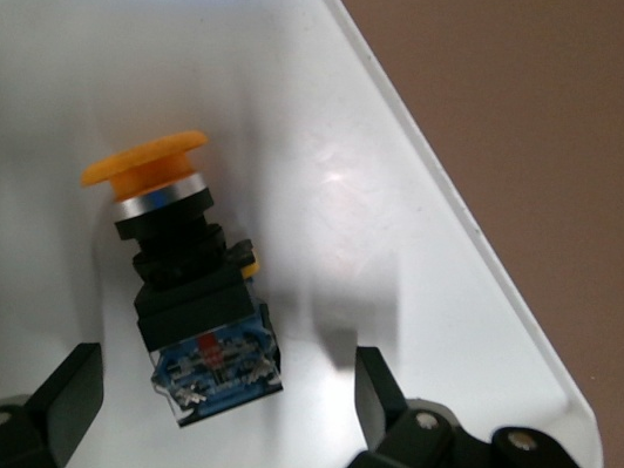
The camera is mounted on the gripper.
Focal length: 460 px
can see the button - True.
